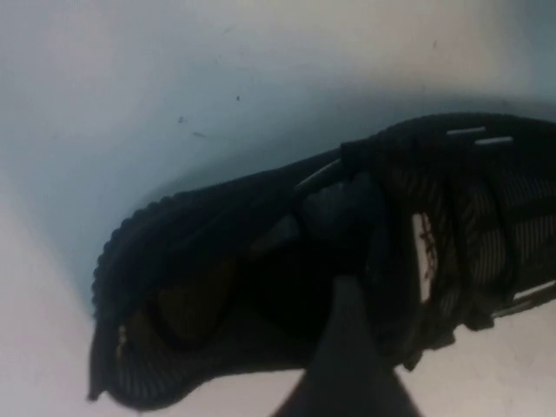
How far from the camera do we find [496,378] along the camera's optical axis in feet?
0.902

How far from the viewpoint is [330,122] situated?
27.9cm

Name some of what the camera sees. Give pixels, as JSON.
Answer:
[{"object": "shoe", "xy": [218, 287]}]

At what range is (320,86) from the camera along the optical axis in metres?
0.280

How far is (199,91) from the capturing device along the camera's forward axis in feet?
0.903

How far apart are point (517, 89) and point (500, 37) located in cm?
3.0

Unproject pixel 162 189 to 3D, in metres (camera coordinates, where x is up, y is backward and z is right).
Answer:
(0.013, -0.269, -0.056)

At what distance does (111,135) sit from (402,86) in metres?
0.156

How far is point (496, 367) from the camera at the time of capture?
27.5 cm

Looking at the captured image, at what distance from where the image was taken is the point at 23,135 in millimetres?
268

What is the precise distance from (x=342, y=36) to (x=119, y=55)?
0.389ft

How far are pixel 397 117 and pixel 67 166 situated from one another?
174 millimetres

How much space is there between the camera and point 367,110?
0.281 meters

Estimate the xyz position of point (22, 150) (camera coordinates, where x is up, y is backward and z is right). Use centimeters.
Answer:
(3.2, -26.7, -12.6)

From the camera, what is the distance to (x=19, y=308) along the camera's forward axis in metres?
0.262
